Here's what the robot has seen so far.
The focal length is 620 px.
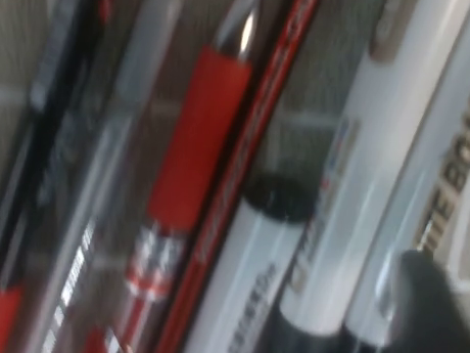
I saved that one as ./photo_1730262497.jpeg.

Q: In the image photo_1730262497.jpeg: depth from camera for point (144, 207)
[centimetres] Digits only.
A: 15.3
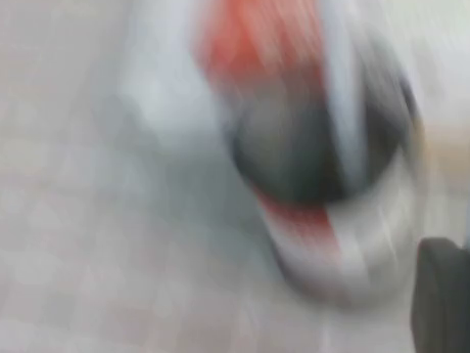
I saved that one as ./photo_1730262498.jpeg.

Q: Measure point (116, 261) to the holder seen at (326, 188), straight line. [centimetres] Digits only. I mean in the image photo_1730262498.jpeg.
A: 17.9
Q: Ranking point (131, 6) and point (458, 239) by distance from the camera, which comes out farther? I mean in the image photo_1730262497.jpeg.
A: point (458, 239)
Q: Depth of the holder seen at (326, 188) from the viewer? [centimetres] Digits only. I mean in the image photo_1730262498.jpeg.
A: 28.6
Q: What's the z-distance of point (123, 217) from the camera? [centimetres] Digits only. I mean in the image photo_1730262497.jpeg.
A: 15.4
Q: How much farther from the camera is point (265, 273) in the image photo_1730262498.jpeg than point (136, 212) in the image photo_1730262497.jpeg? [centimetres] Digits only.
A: 22.5
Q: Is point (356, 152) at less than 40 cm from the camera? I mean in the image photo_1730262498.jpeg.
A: Yes.
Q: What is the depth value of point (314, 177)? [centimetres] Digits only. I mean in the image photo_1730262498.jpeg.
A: 28.9
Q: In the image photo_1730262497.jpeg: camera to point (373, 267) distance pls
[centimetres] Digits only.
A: 13.5
